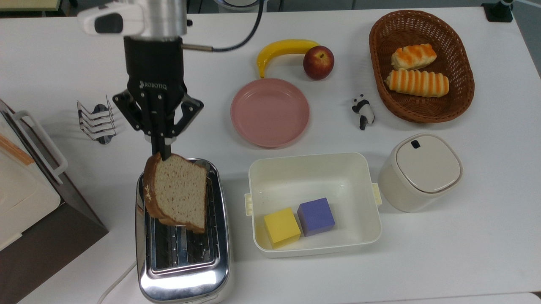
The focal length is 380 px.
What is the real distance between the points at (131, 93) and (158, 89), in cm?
4.4
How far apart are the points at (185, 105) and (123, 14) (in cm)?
13.8
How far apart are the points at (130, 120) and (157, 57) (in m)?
0.118
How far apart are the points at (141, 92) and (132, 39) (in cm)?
7.1
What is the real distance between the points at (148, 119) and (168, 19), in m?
0.144
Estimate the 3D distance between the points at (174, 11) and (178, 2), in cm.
1.3
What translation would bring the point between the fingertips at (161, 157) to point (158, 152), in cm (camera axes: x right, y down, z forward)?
-0.3, -0.8, -0.6
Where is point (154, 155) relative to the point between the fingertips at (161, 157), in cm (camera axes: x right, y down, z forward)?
-0.7, -0.3, -1.2
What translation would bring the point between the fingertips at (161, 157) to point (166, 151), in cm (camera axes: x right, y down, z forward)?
1.2, -0.8, -1.4
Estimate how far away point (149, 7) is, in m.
0.443
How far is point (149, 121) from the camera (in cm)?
53.6
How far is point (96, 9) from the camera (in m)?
0.433
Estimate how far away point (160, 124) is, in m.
0.535
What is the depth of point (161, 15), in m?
0.452
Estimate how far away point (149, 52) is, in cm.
47.0
